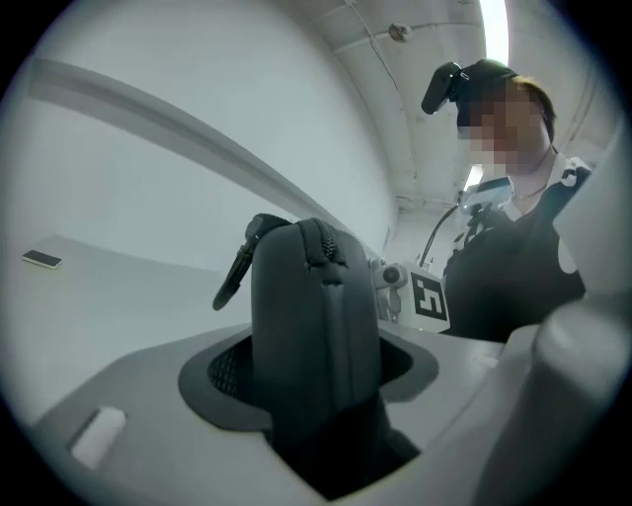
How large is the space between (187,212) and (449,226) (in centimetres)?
446.2

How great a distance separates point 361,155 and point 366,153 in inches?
6.26

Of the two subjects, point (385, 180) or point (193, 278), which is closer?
point (193, 278)

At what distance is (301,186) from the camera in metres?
1.09

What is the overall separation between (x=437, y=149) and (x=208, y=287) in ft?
10.51

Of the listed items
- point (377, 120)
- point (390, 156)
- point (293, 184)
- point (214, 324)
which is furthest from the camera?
point (390, 156)

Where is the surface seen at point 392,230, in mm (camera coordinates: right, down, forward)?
(1819, -455, 3221)

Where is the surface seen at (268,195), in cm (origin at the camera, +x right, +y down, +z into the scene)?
(-33.6, -40.2, 102.3)

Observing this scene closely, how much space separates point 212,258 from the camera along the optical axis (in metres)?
0.84

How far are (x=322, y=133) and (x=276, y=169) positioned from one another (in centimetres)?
60.6

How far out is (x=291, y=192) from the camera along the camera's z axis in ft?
3.78

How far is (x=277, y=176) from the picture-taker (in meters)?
0.96

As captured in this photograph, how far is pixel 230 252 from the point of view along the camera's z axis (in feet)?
3.03

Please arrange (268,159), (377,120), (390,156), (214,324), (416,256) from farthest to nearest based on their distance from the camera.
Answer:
(416,256) → (390,156) → (377,120) → (268,159) → (214,324)

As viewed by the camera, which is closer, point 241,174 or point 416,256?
point 241,174

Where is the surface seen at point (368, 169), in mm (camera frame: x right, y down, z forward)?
(741, -1102, 1818)

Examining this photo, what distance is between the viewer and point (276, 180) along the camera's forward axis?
3.343 ft

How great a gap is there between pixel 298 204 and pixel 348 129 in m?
1.03

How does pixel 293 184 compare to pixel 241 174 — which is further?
pixel 293 184

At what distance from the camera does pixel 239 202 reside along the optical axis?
2.911 ft

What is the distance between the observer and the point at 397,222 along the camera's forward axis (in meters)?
3.44

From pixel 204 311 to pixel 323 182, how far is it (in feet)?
4.12

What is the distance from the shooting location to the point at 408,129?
1.57m
